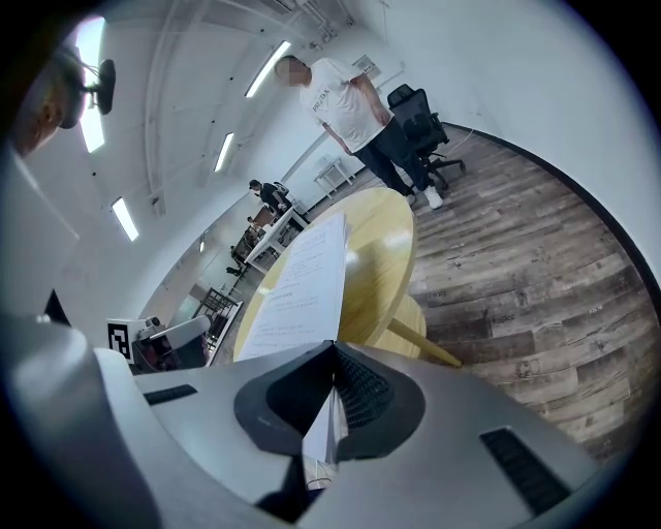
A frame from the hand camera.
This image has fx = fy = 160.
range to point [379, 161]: 1100 mm
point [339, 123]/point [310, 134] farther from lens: point [310, 134]
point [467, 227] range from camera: 841 mm
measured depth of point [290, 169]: 4137 mm
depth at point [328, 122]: 939 mm
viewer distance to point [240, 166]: 4216 mm
